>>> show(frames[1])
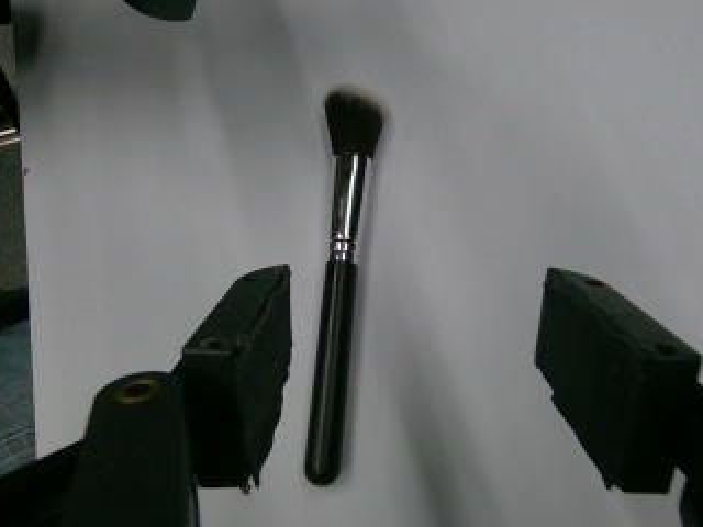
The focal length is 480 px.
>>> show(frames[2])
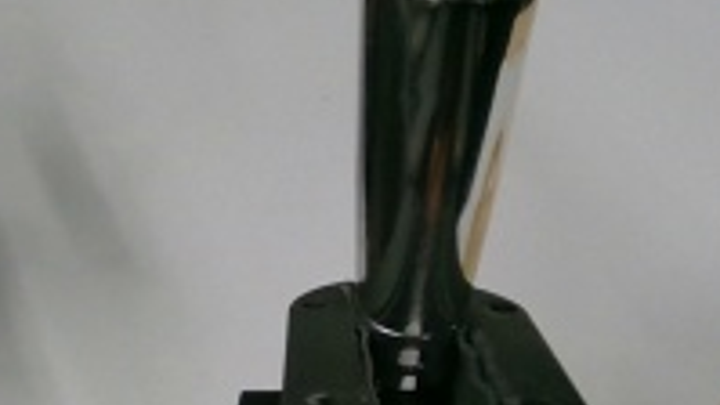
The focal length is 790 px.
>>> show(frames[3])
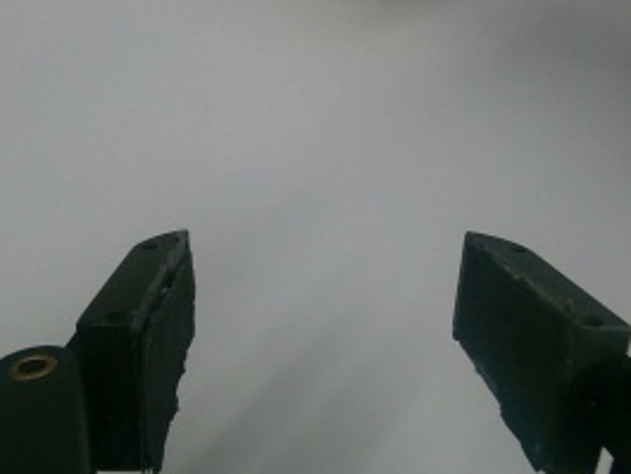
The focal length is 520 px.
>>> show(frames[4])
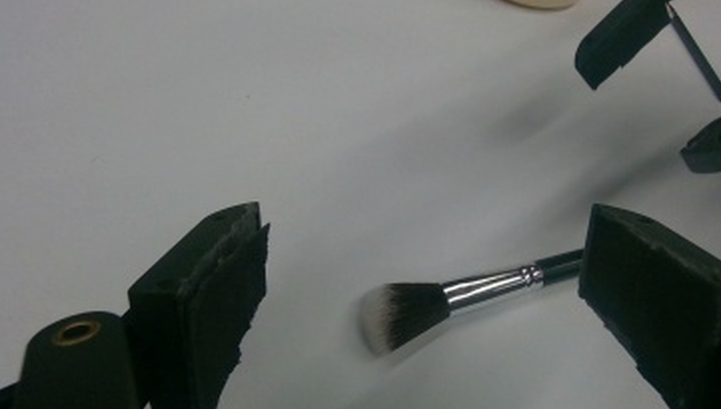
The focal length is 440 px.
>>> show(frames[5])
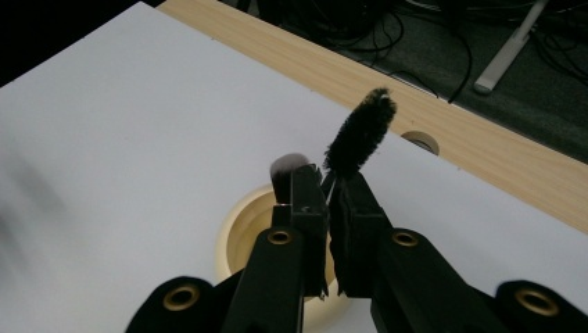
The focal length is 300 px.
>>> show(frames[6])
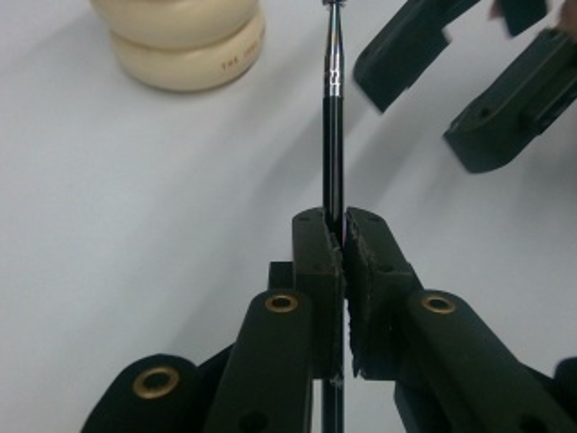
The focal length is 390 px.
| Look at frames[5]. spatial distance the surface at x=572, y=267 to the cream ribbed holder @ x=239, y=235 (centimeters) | 28 |
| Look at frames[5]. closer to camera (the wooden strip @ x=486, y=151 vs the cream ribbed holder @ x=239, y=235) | cream ribbed holder |
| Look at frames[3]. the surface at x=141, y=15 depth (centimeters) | 28 |
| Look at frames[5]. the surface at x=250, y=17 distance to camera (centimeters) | 53 |
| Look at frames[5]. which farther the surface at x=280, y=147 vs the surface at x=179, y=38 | surface at x=179, y=38 |
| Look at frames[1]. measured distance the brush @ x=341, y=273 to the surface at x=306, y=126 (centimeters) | 8 |
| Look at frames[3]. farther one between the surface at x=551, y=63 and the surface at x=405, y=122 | surface at x=551, y=63 |
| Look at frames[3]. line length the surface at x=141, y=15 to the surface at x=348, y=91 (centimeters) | 12 |
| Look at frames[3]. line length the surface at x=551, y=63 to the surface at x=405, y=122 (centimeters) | 12 |
